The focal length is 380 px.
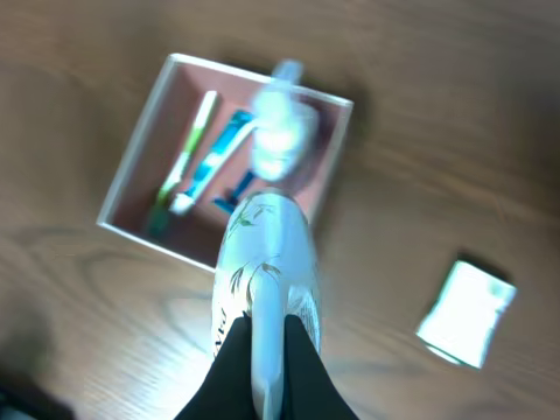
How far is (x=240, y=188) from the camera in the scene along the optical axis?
437 mm

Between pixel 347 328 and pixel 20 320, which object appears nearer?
pixel 347 328

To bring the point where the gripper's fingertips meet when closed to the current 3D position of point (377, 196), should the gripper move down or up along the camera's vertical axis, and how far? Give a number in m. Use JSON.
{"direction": "up", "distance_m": 0.049}

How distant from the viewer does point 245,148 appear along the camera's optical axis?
447 mm

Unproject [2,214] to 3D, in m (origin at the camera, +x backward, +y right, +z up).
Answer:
(-0.480, -0.363, -0.005)

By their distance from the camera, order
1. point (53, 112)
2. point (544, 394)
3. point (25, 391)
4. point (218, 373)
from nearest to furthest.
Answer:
point (218, 373) → point (544, 394) → point (25, 391) → point (53, 112)

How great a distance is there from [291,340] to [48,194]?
501 mm

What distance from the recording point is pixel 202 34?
0.487m

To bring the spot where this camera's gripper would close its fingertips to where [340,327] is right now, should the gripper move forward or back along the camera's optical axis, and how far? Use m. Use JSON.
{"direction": "forward", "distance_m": 0.309}

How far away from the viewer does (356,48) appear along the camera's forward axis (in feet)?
1.498

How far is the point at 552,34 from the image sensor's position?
1.411 feet

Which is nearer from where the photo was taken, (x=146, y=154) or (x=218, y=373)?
(x=218, y=373)

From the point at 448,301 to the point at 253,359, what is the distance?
1.136ft

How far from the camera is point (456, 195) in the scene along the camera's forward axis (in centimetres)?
41.3

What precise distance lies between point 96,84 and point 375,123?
36.5cm

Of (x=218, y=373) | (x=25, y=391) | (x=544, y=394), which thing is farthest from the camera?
(x=25, y=391)

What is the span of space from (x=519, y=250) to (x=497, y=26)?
25.7 cm

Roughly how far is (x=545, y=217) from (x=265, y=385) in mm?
433

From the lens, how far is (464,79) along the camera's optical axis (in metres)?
0.433

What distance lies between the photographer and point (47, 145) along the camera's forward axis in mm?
488

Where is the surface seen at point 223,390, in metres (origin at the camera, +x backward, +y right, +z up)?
(-0.060, -0.009, -0.029)

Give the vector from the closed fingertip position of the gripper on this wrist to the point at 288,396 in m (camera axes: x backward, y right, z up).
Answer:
(0.034, 0.005, 0.004)

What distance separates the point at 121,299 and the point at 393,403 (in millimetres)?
320

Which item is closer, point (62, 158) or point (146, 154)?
point (146, 154)

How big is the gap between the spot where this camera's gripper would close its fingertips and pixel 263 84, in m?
0.323

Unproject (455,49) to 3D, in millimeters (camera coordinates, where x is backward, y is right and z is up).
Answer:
(-441, 203, 186)

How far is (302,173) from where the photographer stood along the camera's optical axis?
0.413 m
